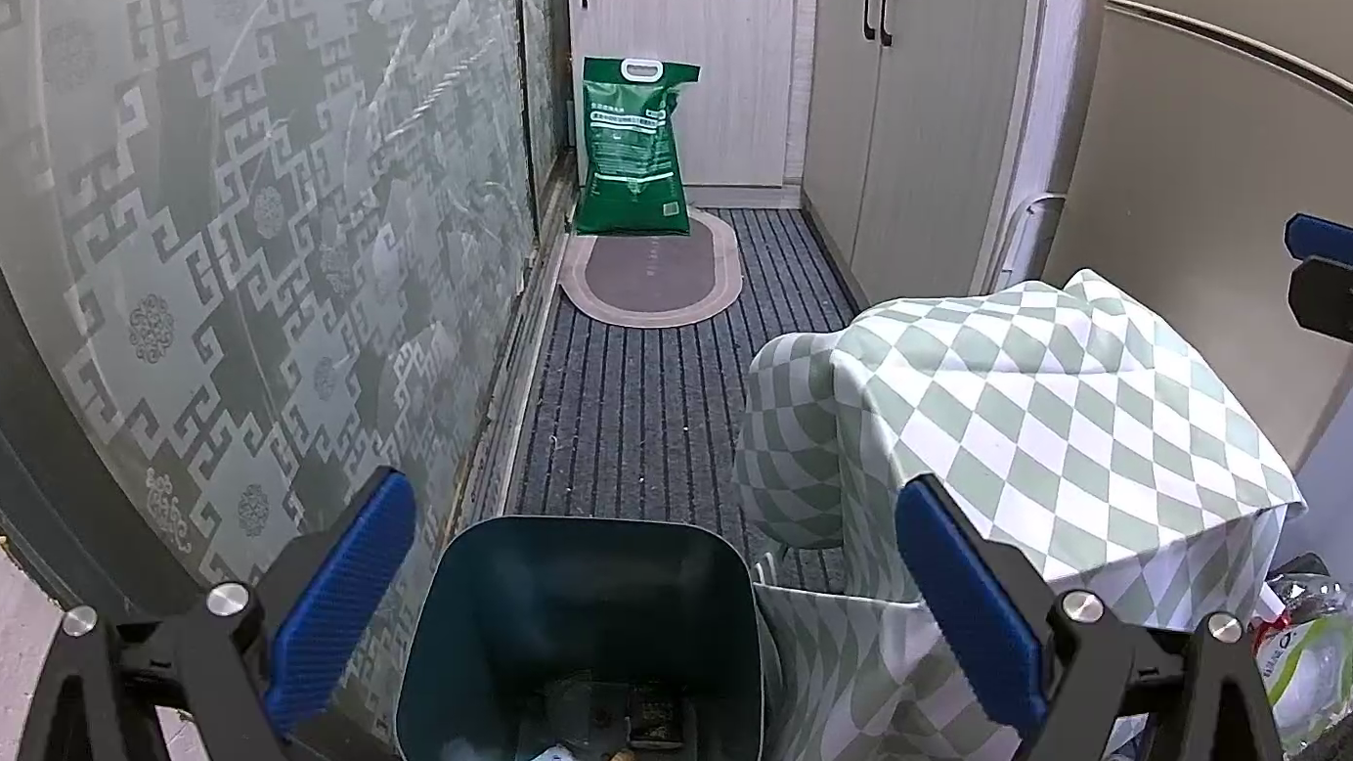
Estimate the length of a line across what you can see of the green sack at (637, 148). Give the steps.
Physical size ≈ 41.6 cm
Opposite edges: (634, 233), (642, 60)
Size in the image = √((642 − 634)² + (233 − 60)²) = 173 px
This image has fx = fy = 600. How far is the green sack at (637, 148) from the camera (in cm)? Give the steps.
Distance = focal length × physical size ÷ size in the image = 600 × 41.6 ÷ 173 = 144.3 cm
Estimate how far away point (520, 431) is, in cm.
82.6
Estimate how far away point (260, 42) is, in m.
0.251
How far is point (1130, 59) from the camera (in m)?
0.410
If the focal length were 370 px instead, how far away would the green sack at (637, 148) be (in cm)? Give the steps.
Distance = focal length × physical size ÷ size in the image = 370 × 41.6 ÷ 173 = 89.0 cm
